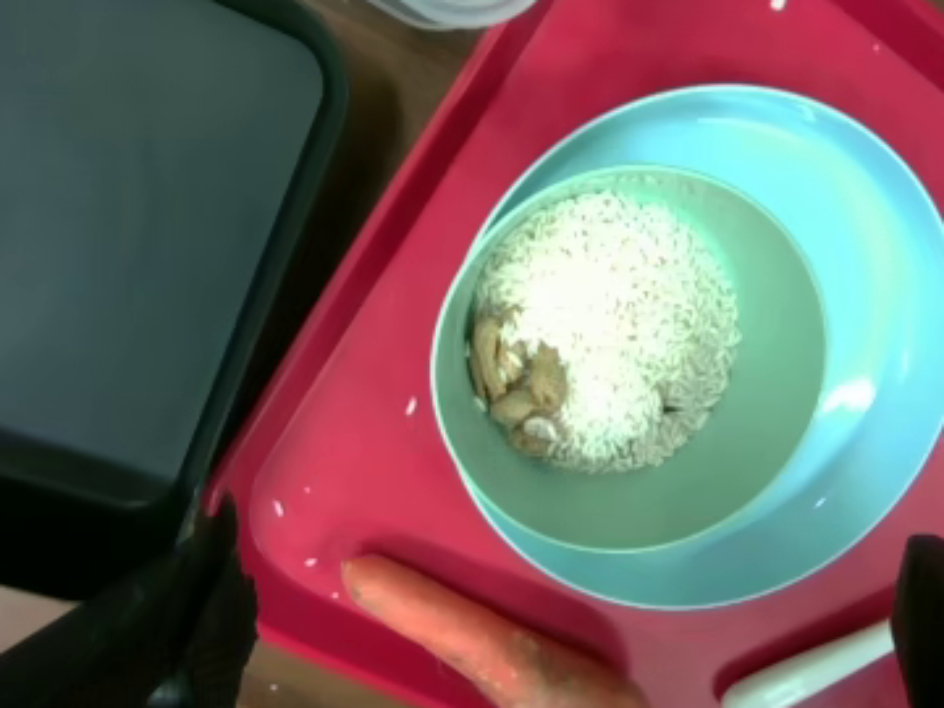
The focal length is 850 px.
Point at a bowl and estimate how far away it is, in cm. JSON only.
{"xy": [651, 510], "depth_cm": 28.2}
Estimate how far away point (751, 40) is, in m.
0.285
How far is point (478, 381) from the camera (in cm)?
27.5
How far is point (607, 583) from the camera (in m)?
0.302
